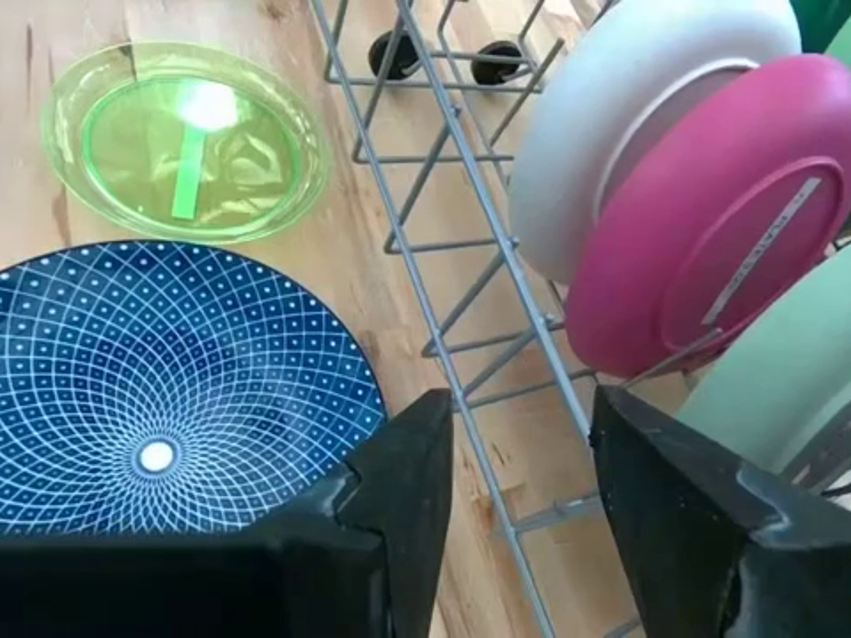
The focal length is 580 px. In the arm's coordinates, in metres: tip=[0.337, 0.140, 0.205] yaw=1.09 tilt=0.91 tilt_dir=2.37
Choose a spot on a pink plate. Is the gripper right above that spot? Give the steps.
Pink plate: at (727, 210)
Where the gripper would land: (349, 546)
Error right in the image ≈ 0.129 m
Error up in the image ≈ 0.129 m
Image right, in the arm's axes = (cos(yaw), sin(yaw)) = (cos(1.09), sin(1.09)) = (0.462, 0.887)
Image up, in the arm's axes = (-sin(yaw), cos(yaw)) = (-0.887, 0.462)
Move = error right × image right + error up × image up = 0.129 × (0.462, 0.887) + 0.129 × (-0.887, 0.462) = (-0.055, 0.174) m
Goal = tip + move = (0.337, 0.140) + (-0.055, 0.174) = (0.282, 0.314) m
Length of the move = √((-0.055)² + 0.174²) = 0.182 m
Lined up (within 0.02 m)? 0.182 ≥ 0.02, so no
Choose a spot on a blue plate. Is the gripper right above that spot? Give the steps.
Blue plate: at (144, 387)
Where the gripper would land: (349, 546)
Error right in the image ≈ -0.108 m
Error up in the image ≈ 0.064 m
Image right, in the arm's axes = (cos(yaw), sin(yaw)) = (cos(1.09), sin(1.09)) = (0.462, 0.887)
Image up, in the arm's axes = (-sin(yaw), cos(yaw)) = (-0.887, 0.462)
Move = error right × image right + error up × image up = -0.108 × (0.462, 0.887) + 0.064 × (-0.887, 0.462) = (-0.107, -0.066) m
Goal = tip + move = (0.337, 0.140) + (-0.107, -0.066) = (0.230, 0.074) m
Length of the move = √((-0.107)² + (-0.066)²) = 0.126 m
Lined up (within 0.02 m)? 0.126 ≥ 0.02, so no
